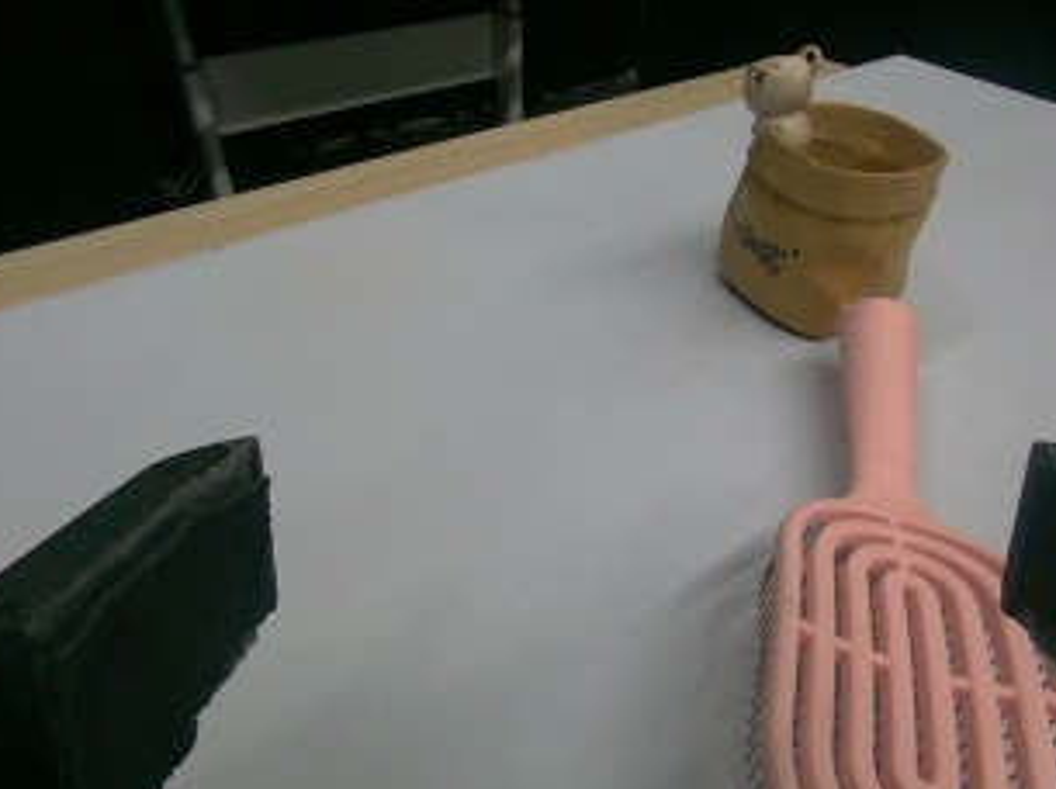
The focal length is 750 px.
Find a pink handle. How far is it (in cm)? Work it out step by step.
Location: (881, 323)
Endpoints: (847, 405), (916, 404)
Size in pixels = sqrt((916 - 847)^2 + (405 - 404)^2) = 69 px
Real size: about 2.4 cm
Distance from the camera = focal length * real size / size in pixels = 750 * 2.4 / 69 = 26.1 cm
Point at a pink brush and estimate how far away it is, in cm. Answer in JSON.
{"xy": [926, 728], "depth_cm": 16.7}
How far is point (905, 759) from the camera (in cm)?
15.9
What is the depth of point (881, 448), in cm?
24.6
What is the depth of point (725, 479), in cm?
26.8
